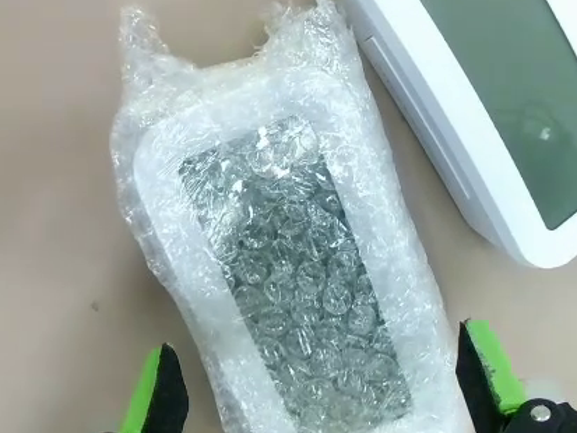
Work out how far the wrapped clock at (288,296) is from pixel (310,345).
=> 18mm
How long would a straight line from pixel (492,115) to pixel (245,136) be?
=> 77mm
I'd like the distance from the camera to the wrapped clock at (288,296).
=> 152mm
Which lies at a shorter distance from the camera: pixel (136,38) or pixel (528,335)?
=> pixel (136,38)
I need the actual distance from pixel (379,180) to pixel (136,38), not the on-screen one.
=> 88mm
